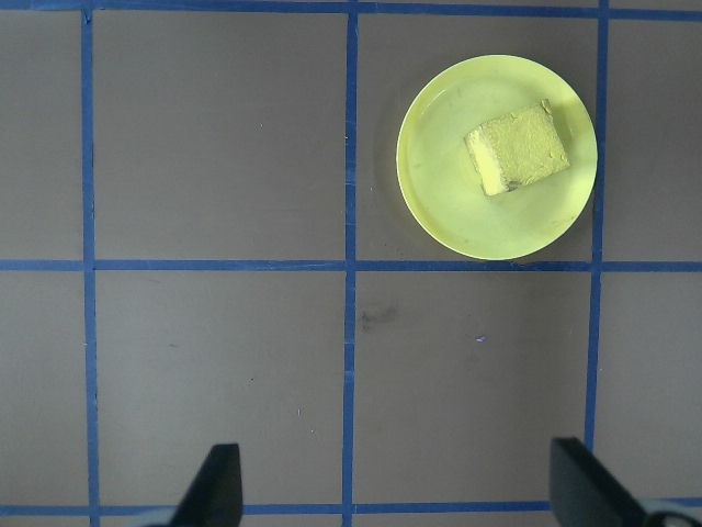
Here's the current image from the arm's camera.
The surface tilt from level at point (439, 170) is 1 degree.
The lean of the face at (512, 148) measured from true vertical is 86 degrees.
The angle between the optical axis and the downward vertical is 4 degrees.
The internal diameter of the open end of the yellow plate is 17 centimetres.
